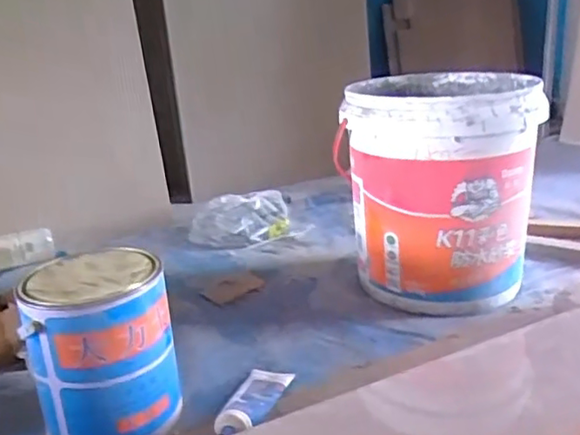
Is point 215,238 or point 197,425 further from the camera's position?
point 215,238

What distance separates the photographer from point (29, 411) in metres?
0.79

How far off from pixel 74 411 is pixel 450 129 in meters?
0.59

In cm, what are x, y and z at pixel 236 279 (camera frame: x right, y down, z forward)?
(-9.7, 11.4, 111.0)

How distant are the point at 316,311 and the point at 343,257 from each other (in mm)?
244

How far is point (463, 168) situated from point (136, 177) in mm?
827

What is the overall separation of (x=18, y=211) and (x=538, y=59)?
2.06m

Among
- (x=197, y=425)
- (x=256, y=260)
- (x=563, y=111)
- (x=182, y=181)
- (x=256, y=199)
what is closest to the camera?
(x=197, y=425)

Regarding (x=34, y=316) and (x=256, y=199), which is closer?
(x=34, y=316)

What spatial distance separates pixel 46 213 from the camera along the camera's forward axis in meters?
1.47

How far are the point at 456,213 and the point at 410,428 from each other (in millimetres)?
371

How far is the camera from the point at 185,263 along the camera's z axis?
47.20 inches

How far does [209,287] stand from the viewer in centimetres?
108.5

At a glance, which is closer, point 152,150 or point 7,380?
point 7,380

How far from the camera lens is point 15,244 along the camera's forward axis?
1.21m

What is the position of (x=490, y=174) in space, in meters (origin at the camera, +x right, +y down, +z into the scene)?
(0.290, -0.062, 0.874)

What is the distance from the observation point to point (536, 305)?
950mm

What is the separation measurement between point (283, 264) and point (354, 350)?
0.34 m

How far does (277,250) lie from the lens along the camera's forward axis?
1242 mm

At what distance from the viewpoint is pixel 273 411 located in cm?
72.5

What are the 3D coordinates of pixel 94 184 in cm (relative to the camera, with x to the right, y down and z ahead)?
(-45.9, -7.9, 142.1)

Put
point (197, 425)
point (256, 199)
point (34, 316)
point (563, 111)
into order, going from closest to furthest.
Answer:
point (34, 316), point (197, 425), point (256, 199), point (563, 111)

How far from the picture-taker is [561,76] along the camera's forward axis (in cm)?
217.2
